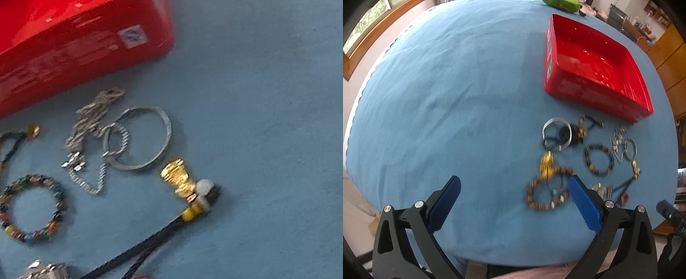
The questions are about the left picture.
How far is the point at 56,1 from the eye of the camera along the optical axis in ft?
1.081

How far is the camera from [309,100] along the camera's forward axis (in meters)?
0.200

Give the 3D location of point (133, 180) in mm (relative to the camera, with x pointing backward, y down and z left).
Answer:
(-214, 27, 25)

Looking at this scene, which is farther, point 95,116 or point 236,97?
point 95,116

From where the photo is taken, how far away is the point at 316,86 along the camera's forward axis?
7.96 inches

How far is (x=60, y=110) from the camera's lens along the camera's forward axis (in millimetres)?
260

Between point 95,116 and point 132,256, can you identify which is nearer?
point 132,256

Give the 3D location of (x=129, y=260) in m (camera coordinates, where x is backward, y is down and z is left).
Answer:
(-0.195, 0.076, 0.028)

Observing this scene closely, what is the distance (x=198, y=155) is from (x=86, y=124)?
3.64 inches

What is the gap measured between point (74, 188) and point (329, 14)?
0.235m

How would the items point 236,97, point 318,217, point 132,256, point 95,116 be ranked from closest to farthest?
point 318,217, point 132,256, point 236,97, point 95,116

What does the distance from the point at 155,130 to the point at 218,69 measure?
0.062 metres

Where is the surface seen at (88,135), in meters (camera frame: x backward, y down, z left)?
(-0.241, -0.005, 0.062)

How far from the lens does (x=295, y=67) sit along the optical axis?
212mm

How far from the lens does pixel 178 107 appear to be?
225 millimetres

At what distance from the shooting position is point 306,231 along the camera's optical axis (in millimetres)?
170

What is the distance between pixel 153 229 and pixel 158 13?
5.76 inches

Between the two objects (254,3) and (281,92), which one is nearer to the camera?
(281,92)

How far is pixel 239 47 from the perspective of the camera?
231 mm

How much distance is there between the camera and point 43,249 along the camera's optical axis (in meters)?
0.216

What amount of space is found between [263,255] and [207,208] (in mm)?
43

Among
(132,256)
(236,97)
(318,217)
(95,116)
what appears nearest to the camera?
(318,217)

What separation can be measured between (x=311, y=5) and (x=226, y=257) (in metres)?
0.204
